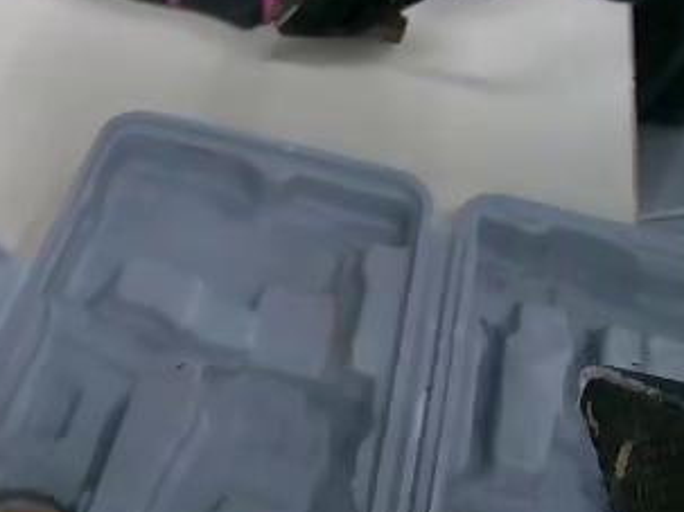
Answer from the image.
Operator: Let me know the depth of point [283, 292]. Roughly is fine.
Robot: 0.30 m
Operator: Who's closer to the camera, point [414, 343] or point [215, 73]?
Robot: point [414, 343]
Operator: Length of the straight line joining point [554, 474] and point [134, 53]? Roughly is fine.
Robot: 0.23 m
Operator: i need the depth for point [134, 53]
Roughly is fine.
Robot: 0.37 m
